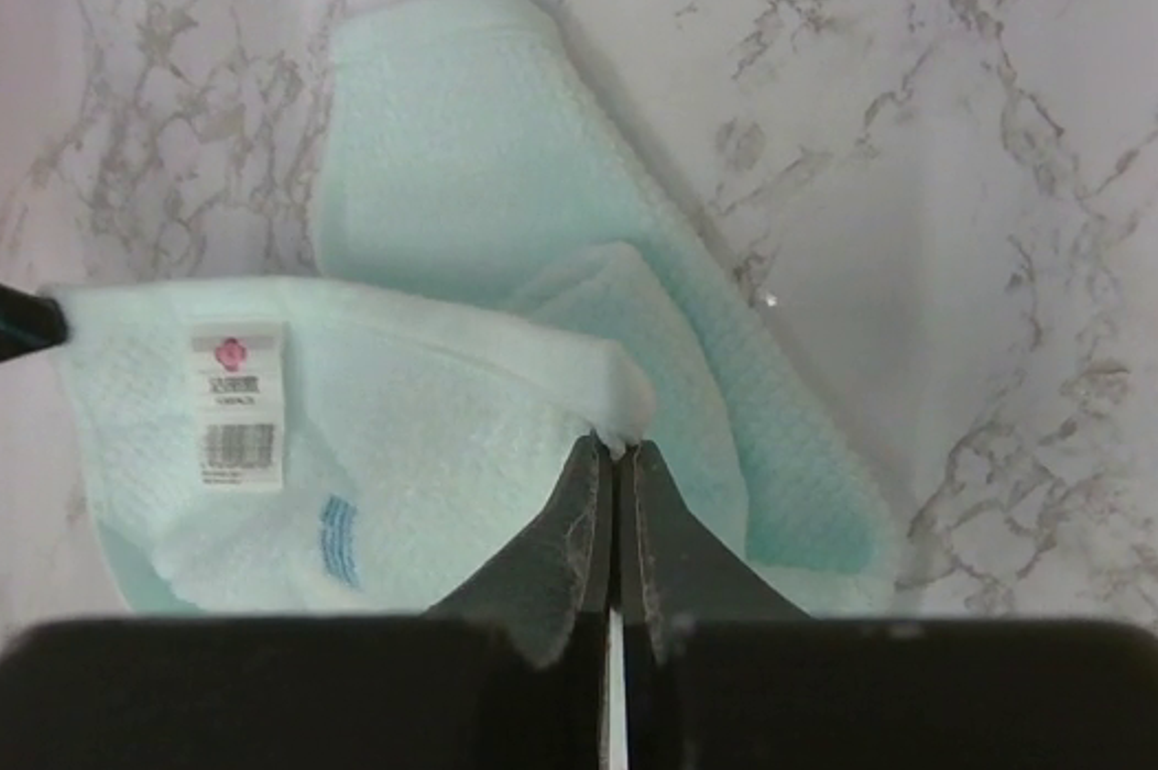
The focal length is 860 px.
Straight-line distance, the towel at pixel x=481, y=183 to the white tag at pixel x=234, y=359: 9 centimeters.
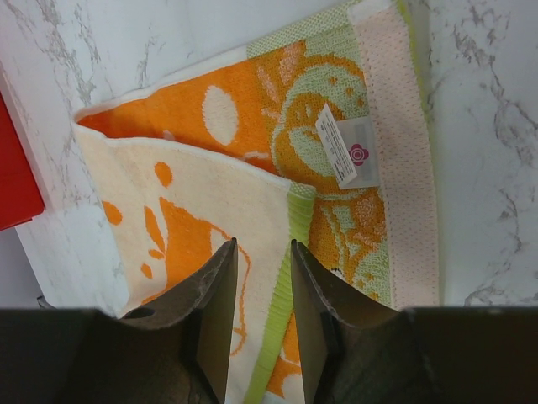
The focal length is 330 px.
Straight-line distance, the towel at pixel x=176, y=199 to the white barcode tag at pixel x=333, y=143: 13 centimeters.
